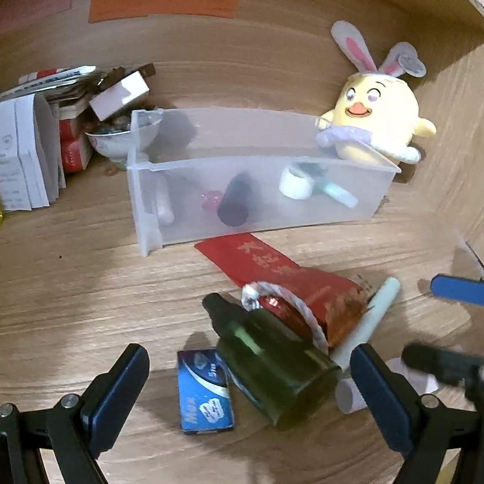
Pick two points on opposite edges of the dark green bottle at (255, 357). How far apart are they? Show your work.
Real size: about 3.6 cm
Endpoints: (234, 379), (287, 327)
Apparent size = sqrt((287 - 234)^2 + (379 - 327)^2) = 74 px
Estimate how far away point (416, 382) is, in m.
0.136
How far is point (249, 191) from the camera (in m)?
0.191
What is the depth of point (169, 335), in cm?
15.5
